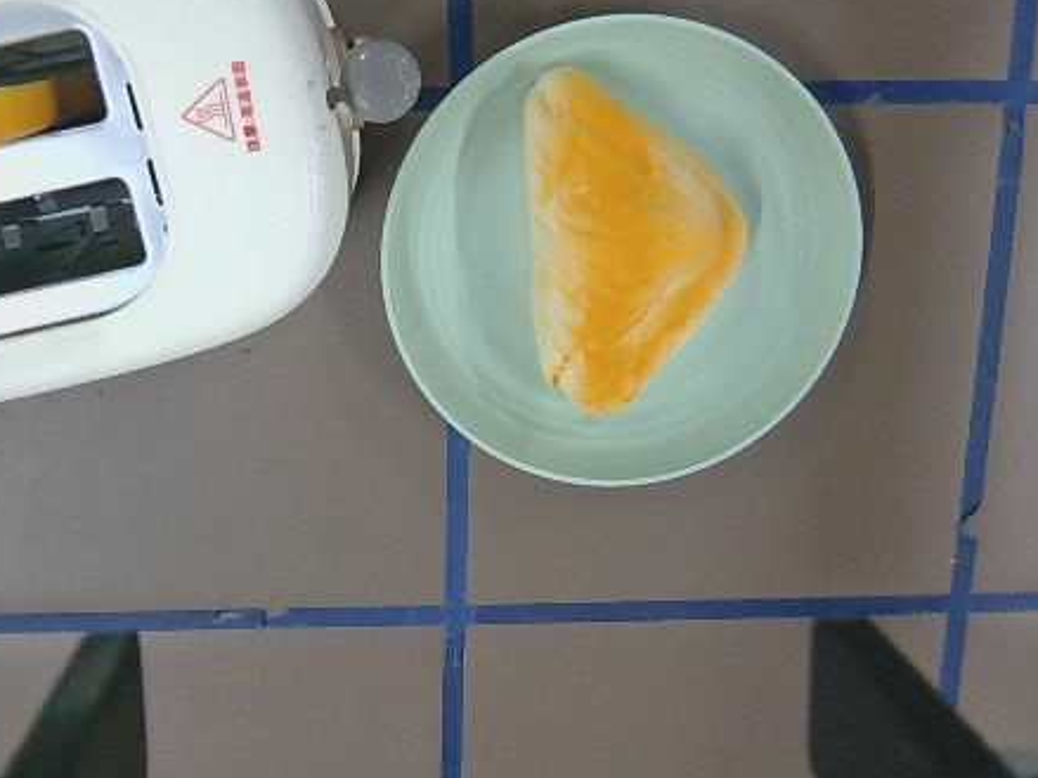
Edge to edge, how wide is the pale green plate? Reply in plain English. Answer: Maybe 19.7 cm.
